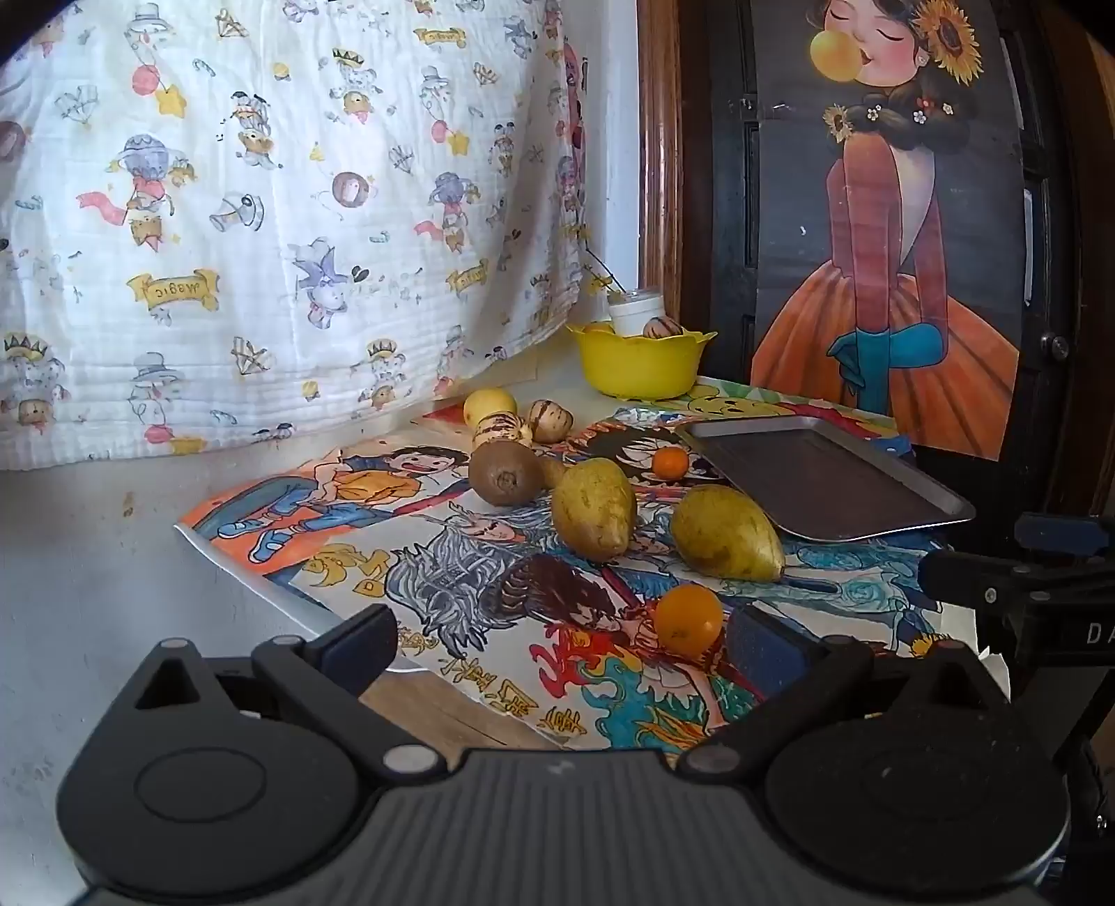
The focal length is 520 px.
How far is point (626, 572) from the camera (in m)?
0.306
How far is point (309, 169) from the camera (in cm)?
32.7
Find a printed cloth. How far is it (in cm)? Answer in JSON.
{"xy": [269, 221], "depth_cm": 31.4}
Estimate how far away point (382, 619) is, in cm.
11.8
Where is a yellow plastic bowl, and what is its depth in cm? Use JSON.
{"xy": [621, 366], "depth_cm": 70.0}
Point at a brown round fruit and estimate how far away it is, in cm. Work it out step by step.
Pixel: (505, 473)
Opposite edges: (468, 473), (541, 473)
Size in the image = 541 − 468 = 73 px
True size ≈ 5.3 cm
Depth = focal length × true size ÷ size in the image = 520 × 5.3 ÷ 73 = 37.8 cm
